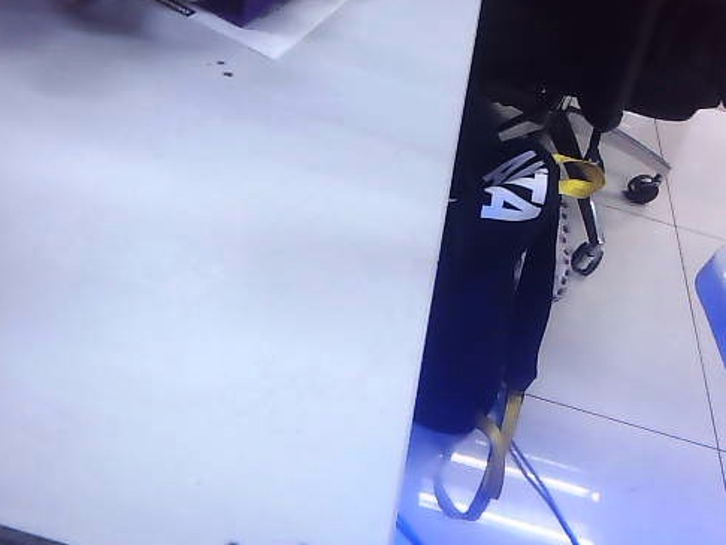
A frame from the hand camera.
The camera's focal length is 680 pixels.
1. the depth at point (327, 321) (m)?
About 0.307m.
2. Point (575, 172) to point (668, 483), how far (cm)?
About 61.9cm.
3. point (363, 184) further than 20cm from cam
Yes.
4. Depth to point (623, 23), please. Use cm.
About 111.7cm.
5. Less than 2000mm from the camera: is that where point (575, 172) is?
Yes.
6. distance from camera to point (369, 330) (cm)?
About 31.0cm.
